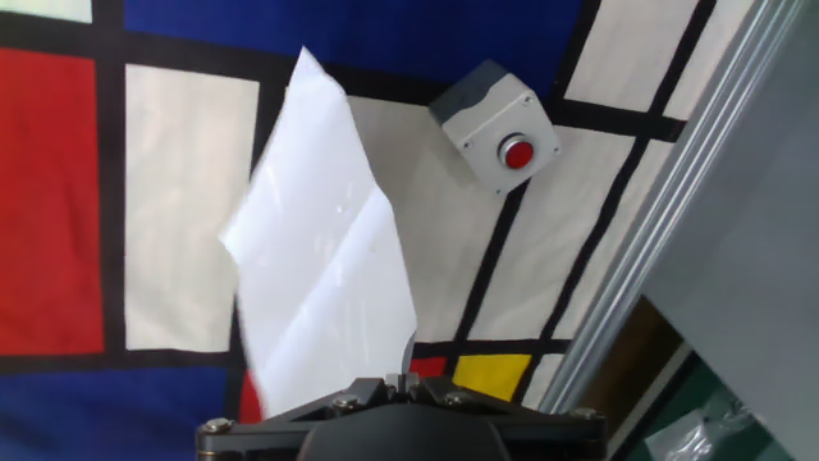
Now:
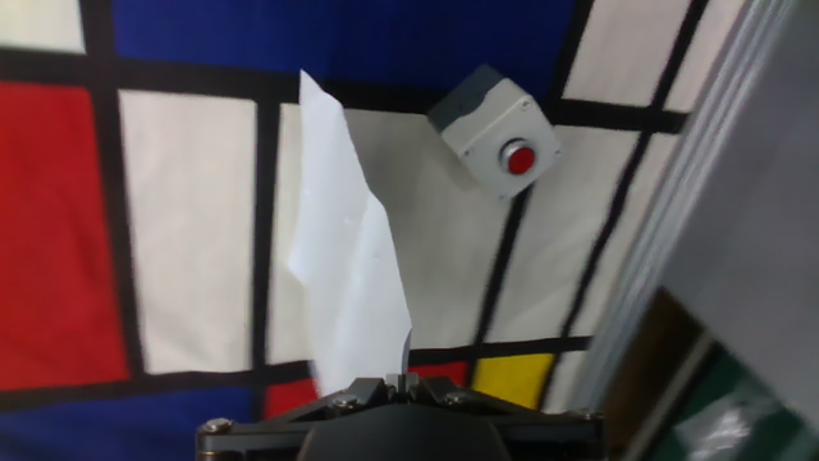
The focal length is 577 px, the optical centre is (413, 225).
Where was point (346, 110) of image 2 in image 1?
[349, 97]
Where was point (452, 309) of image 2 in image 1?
[439, 303]
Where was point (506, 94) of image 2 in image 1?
[509, 88]
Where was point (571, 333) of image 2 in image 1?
[552, 336]
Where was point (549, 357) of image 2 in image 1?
[529, 358]
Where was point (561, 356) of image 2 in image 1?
[541, 358]
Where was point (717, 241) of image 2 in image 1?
[701, 252]
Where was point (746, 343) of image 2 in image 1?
[724, 354]
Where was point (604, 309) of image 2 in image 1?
[588, 312]
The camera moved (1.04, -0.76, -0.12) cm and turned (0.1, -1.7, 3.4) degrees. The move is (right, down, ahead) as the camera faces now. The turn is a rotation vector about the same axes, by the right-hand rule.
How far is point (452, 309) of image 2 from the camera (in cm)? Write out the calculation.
Same point in image 1: (439, 303)
Lens distortion: small
With the camera's turn undone = (439, 303) rotated by (-0.1, 1.7, -3.4) degrees = (461, 302)
Shift in x = 461 − 452 = 9 px, too small to triangulate
Depth by eye ≈ 67.5 cm
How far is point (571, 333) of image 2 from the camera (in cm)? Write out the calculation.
Same point in image 1: (552, 336)
Lens distortion: small
With the camera's turn undone = (552, 336) rotated by (-0.1, 1.7, -3.4) degrees = (577, 329)
Shift in x = 577 − 571 = 6 px, too small to triangulate
Depth by eye ≈ 76.8 cm
